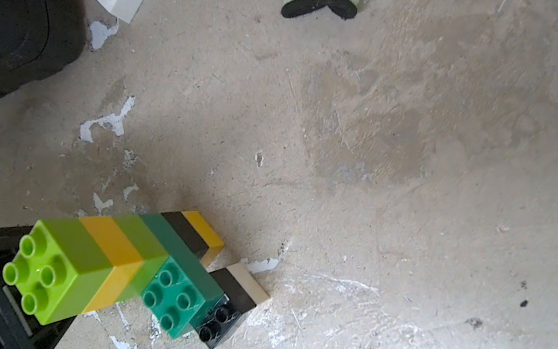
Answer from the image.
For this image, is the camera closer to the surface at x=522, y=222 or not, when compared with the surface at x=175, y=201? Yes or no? yes
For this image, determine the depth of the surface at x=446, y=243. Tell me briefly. I'd estimate 0.214 metres.
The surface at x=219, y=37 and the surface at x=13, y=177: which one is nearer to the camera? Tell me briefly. The closer one is the surface at x=219, y=37.
